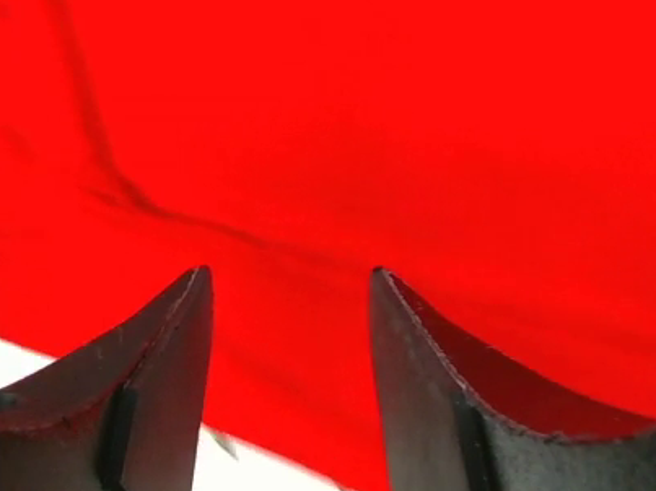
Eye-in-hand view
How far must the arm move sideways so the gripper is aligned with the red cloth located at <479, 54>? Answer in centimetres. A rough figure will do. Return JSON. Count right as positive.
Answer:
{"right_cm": 7}
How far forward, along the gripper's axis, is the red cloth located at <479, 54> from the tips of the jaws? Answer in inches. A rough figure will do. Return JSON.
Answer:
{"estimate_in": 5}
